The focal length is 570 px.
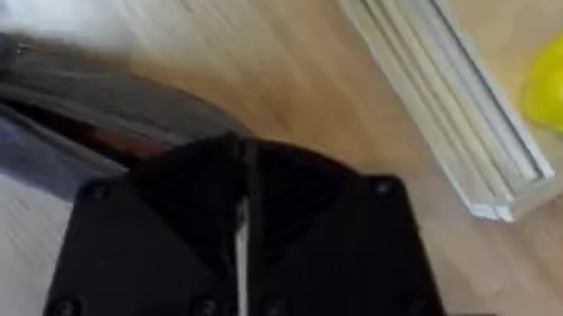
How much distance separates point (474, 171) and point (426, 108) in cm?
5.1

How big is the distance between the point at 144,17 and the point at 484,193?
249 millimetres

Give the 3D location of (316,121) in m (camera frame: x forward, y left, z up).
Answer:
(0.390, -0.023, 0.025)

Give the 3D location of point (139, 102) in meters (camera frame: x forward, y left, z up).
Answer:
(0.317, 0.080, 0.031)

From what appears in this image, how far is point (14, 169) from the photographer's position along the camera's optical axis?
1.105 feet

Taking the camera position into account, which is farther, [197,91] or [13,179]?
[197,91]

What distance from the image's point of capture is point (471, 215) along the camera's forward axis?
0.391m

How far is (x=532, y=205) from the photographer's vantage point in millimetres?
332

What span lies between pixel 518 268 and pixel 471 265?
30 mm

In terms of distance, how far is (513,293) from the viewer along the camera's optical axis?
1.277 feet

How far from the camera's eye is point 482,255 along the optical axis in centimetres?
39.0

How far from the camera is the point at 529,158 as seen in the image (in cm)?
34.2

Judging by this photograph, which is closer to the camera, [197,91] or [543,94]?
[543,94]

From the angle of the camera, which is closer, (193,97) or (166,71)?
(193,97)

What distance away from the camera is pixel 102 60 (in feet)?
1.269

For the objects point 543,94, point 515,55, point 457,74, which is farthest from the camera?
point 457,74

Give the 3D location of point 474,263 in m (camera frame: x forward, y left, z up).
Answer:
(0.390, -0.124, -0.068)

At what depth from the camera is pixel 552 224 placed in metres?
0.394

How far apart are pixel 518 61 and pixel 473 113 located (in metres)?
0.043

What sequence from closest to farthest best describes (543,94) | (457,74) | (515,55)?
(543,94) < (515,55) < (457,74)

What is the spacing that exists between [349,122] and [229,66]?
9.1 centimetres

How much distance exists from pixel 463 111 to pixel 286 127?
11.3 cm

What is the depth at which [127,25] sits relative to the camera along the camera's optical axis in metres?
0.389
